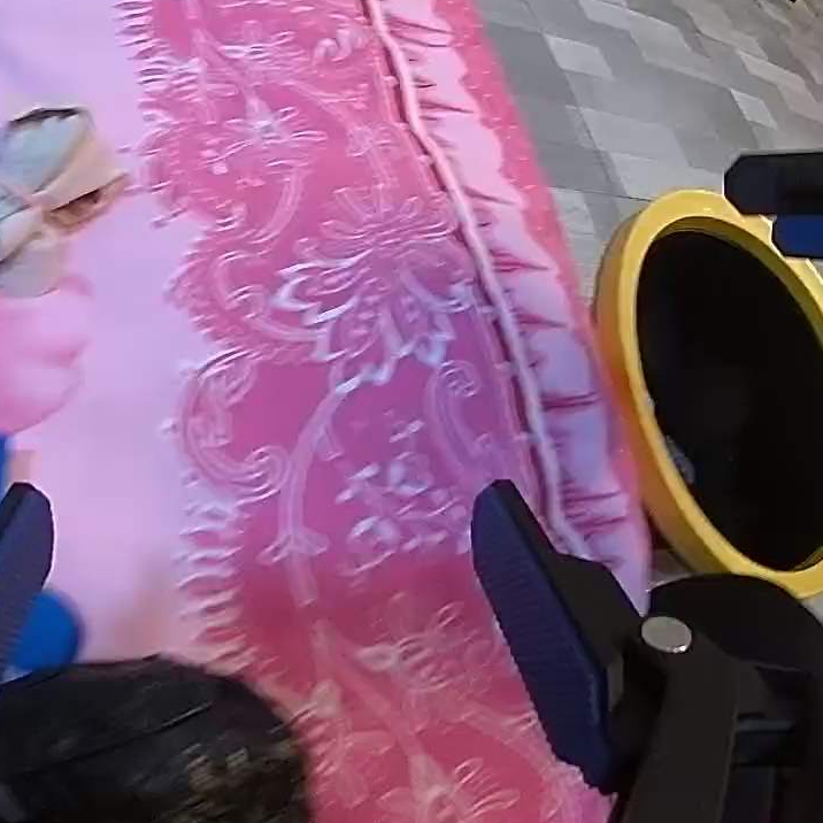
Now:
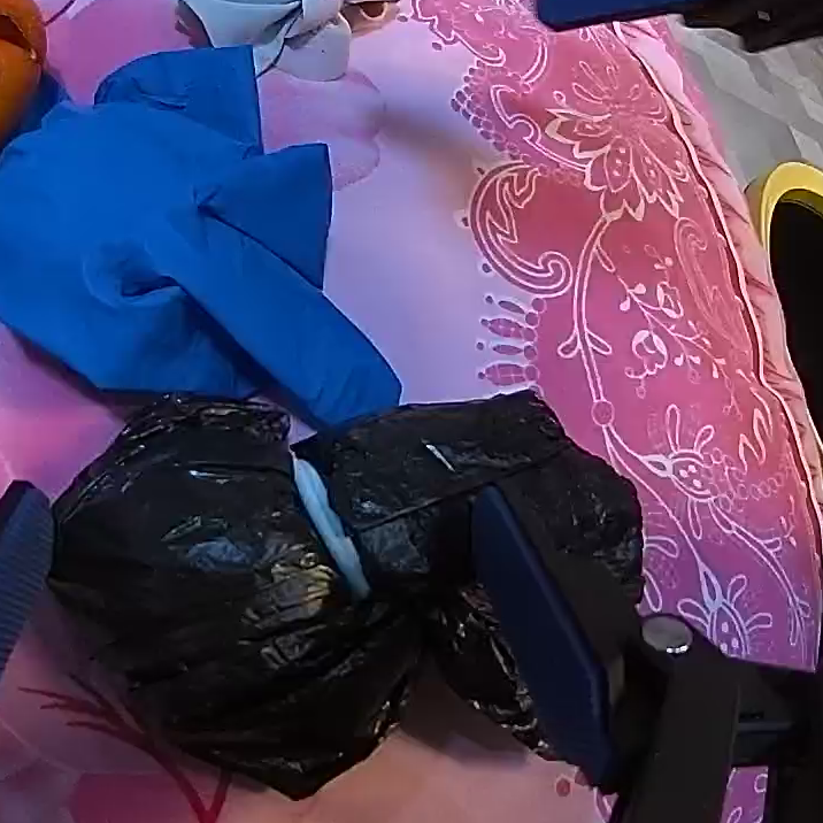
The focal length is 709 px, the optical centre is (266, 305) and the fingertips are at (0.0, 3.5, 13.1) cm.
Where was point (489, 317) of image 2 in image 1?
[189, 531]
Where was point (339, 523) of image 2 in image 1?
out of view
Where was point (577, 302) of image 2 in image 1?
[289, 500]
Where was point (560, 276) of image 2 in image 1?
[272, 474]
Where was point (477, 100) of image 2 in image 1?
[197, 282]
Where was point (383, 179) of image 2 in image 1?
[87, 399]
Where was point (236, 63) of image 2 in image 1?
out of view
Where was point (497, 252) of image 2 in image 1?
[204, 458]
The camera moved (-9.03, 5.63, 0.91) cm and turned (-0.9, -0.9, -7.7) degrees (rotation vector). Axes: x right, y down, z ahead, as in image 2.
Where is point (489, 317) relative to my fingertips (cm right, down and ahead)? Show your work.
In image 1: (189, 531)
Lens distortion: small
Without the rotation = (189, 531) rotated by (0.9, 0.9, 7.7) degrees = (172, 507)
Parallax in x = 172 - 489 = -317 px
Pixels from centre = 172 - 266 = -94 px
Depth = (focal length * move right - pixels from centre * move ahead) / parallax = (709 * (-9.03) - (-94) * 0.91) / (-317) = (-6402.27 - (-85.54)) / (-317) = -6316.73 / (-317) = 19.9 cm
Right of the camera ≈ 6.5 cm
Down from the camera ≈ 0.3 cm
From the fingertips = (right, down, depth) - fingertips = (6.5, 0.3, 19.9) - (0.0, 3.5, 13.1) = (6.5, -3.2, 6.8) cm
Between the fingers? no
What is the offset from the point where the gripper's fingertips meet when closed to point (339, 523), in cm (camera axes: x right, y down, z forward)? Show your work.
In image 1: out of view, so can't triangulate
Estimated depth ≈ 11.1 cm
Right of the camera = (x - centre x) * depth / focal length = (339 - 266) * 11.1 / 709 = 1.1 cm
Down from the camera = (y - centre y) * depth / focal length = (523 - 305) * 11.1 / 709 = 3.4 cm
From the fingertips = (right, down, depth) - fingertips = (1.1, 3.4, 11.1) - (0.0, 3.5, 13.1) = (1.1, -0.1, -2.0) cm
Between the fingers? yes
